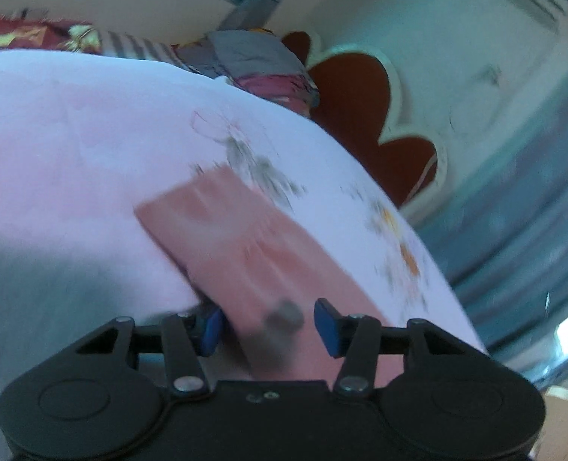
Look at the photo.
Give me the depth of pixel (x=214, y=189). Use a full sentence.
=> From where the picture was taken, pixel (x=214, y=189) is about 0.174m away.
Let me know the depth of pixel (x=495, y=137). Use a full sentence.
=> The camera sees pixel (x=495, y=137) at a depth of 1.029m.
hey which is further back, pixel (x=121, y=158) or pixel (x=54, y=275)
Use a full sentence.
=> From the camera's viewpoint, the farther of pixel (x=121, y=158) and pixel (x=54, y=275) is pixel (x=121, y=158).
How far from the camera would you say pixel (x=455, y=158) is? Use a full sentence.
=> Pixel (x=455, y=158) lies at roughly 1.173m from the camera.
